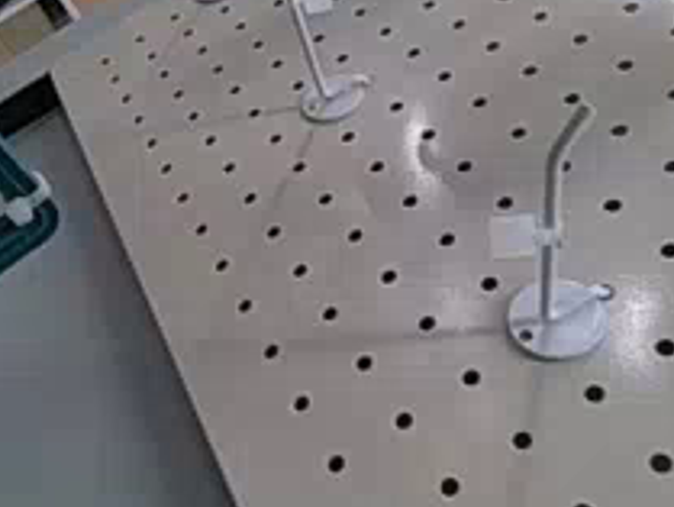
[request] Distance of pixel [524, 198] from the lens? [millimeters]
[reply] 300
[request] Which is further into the scene, pixel [104, 192] or pixel [582, 198]?
[reply] pixel [104, 192]
[request] From the camera's viewpoint, is pixel [314, 140] closer in than pixel [320, 402]? Return a boolean.
[reply] false
